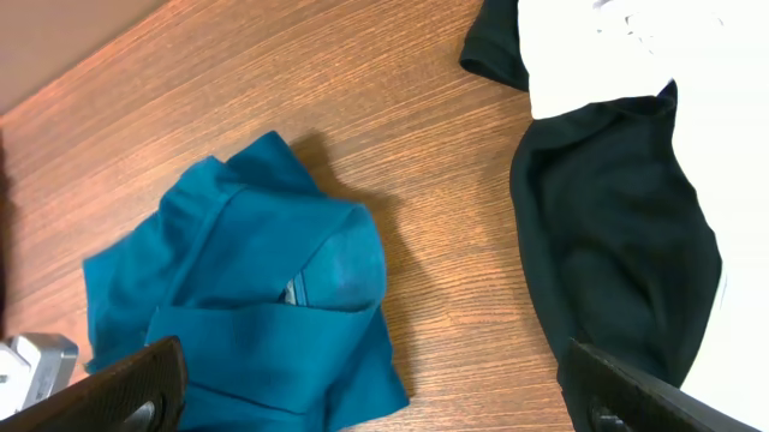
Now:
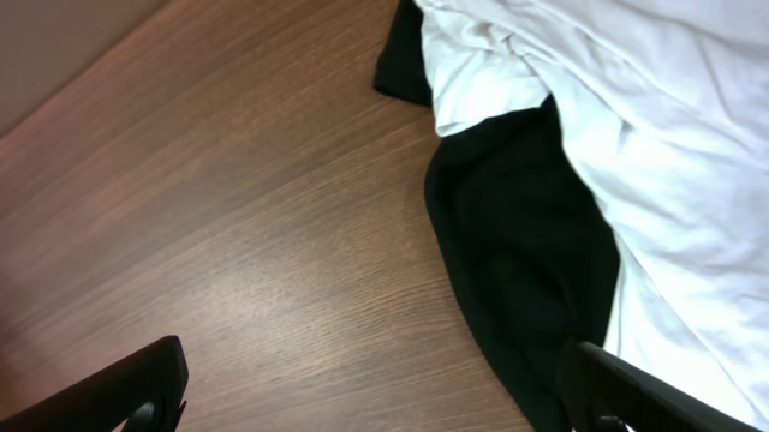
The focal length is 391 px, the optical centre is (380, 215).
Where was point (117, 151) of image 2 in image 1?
[170, 104]
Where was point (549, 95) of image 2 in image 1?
[671, 83]
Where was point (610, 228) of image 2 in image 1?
[712, 232]
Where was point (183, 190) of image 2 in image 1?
[237, 150]
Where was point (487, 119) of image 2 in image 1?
[589, 104]
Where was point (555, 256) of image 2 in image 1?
[646, 257]
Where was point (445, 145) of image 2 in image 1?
[535, 128]
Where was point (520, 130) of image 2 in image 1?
[624, 119]
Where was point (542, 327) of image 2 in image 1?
[623, 330]
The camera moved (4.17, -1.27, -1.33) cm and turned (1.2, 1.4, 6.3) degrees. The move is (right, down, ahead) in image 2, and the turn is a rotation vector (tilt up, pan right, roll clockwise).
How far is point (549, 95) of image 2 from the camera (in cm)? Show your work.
Same point in image 1: (671, 83)
Lens distortion: small
With the camera's turn undone = (671, 83) rotated by (-1.2, -1.4, -6.3) degrees = (639, 64)
Parallax in x = 639 − 549 = 90 px
Pixels from centre = 639 − 380 = 259 px
Depth = (focal length × move right − pixels from centre × move ahead) ÷ parallax = (391 × 4.17 − 259 × (-1.33)) ÷ 90 = (1630.47 − (-344.47)) ÷ 90 = 1974.94 ÷ 90 = 21.9 cm
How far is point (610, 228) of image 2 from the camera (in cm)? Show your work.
Same point in image 1: (712, 232)
Lens distortion: small
With the camera's turn undone = (712, 232) rotated by (-1.2, -1.4, -6.3) degrees = (696, 204)
Parallax in x = 696 − 610 = 86 px
Pixels from centre = 696 − 380 = 316 px
Depth = (focal length × move right − pixels from centre × move ahead) ÷ parallax = (391 × 4.17 − 316 × (-1.33)) ÷ 86 = (1630.47 − (-420.28)) ÷ 86 = 2050.75 ÷ 86 = 23.8 cm
